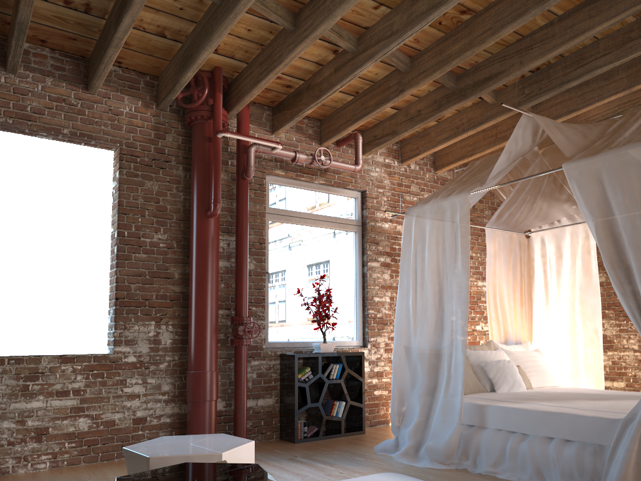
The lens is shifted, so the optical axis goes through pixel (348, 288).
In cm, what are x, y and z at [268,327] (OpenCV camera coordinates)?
(-80, 40, 557)

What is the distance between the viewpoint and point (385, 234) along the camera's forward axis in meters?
6.50

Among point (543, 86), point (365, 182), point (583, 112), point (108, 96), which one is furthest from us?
point (365, 182)

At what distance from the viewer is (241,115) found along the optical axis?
5.24 meters

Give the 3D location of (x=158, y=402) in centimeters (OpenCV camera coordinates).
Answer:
(-165, 99, 480)

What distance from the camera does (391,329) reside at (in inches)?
253

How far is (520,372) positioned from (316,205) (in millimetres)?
2750

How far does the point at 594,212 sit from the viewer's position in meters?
3.48

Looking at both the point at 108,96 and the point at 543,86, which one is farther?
the point at 543,86

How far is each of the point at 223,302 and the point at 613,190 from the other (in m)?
3.45

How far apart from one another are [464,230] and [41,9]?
3.54 m

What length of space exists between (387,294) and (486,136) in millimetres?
2162

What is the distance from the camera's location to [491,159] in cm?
509

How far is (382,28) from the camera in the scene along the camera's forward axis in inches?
168

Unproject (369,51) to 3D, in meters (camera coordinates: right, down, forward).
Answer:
(0.16, -1.88, 4.40)

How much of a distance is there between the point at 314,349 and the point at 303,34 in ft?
9.60

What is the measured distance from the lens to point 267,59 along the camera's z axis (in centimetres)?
456

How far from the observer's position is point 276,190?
5.78 metres

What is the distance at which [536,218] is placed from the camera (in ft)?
18.4

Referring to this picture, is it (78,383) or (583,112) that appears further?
(583,112)

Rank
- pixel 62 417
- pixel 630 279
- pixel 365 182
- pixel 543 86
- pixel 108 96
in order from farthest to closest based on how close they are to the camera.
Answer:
1. pixel 365 182
2. pixel 543 86
3. pixel 108 96
4. pixel 62 417
5. pixel 630 279

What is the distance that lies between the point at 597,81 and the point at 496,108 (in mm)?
962

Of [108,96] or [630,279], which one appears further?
[108,96]
